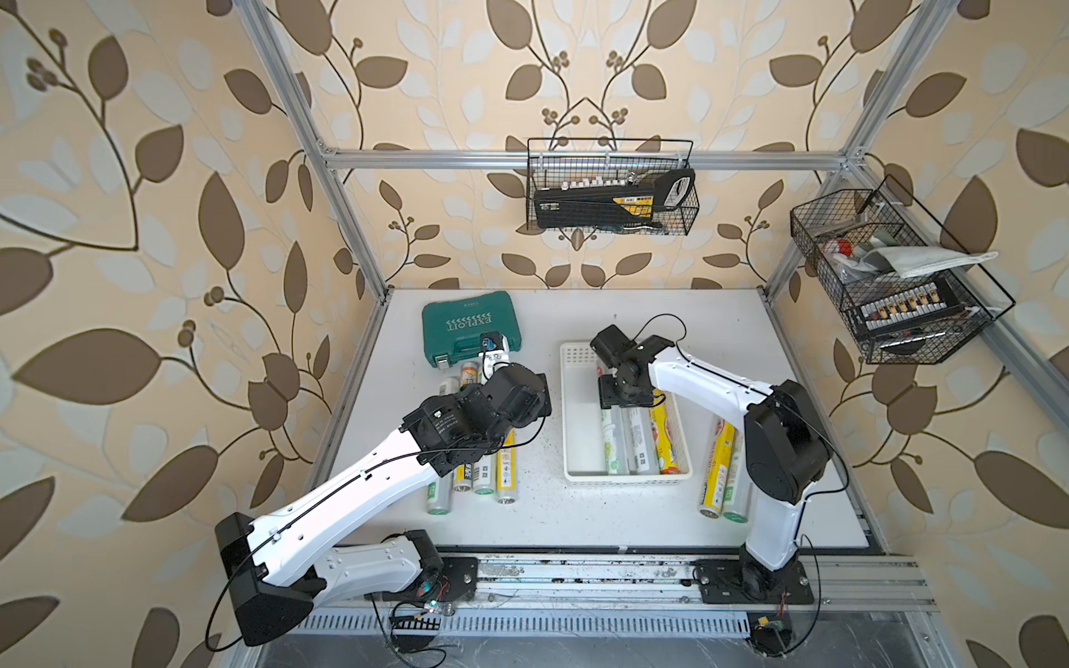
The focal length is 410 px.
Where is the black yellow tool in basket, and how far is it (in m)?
(636, 202), 0.829 m
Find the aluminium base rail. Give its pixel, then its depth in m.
(516, 595), 0.741 m
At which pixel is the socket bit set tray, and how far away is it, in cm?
(916, 303), 67.7 cm
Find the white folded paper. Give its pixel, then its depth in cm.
(906, 261), 65.1 cm
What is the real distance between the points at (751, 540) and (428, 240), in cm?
99.2
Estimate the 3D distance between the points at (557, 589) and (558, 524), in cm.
11.4
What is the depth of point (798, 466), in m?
0.497
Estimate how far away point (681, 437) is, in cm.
85.2
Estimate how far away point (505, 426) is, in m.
0.523
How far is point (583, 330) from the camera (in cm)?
112.9
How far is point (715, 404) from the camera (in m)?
0.564
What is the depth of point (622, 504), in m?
0.850
